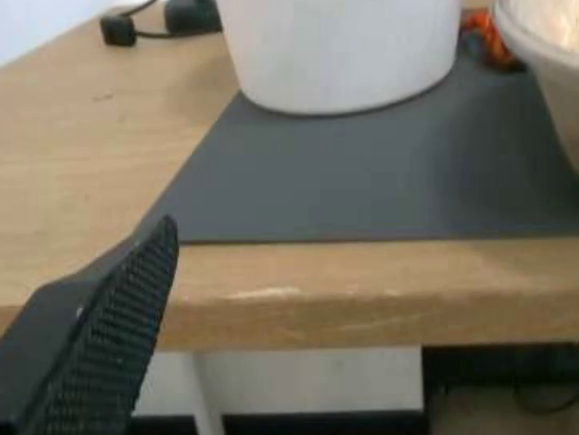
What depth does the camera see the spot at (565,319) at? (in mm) 203 mm
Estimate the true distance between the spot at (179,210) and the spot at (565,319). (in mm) 200 mm
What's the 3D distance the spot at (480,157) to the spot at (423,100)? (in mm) 87 mm
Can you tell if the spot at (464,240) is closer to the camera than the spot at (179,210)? yes
